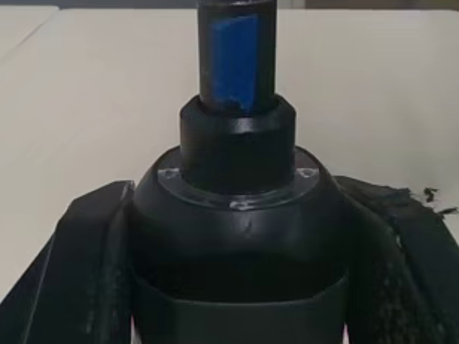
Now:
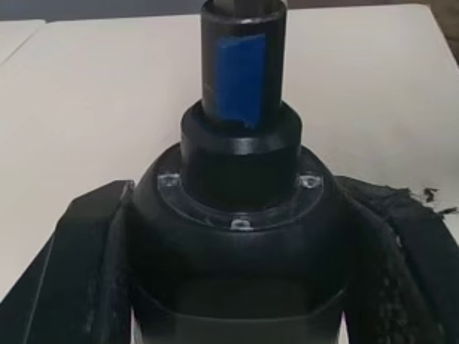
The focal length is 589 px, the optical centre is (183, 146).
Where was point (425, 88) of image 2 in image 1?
[458, 103]
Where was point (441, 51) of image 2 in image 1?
out of view
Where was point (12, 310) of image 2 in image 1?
on the gripper
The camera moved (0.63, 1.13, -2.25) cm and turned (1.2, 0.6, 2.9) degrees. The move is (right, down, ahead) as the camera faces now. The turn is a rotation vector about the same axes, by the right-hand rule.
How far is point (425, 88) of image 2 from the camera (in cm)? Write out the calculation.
In image 1: (458, 103)
Lens distortion: small
With the camera's turn undone = (458, 103) rotated by (-1.2, -0.6, -2.9) degrees = (448, 102)
Disparity in x = 448 − 425 = 23 px
Pixels from centre = 448 − 183 = 265 px
Depth = (focal length × move right − pixels from centre × move ahead) / disparity = (589 × 0.63 − 265 × (-2.25)) / 23 = (371.07 − (-596.25)) / 23 = 967.32 / 23 = 42.1 cm
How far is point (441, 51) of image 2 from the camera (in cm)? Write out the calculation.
In image 1: out of view, so can't triangulate
Depth by eye ≈ 46.4 cm
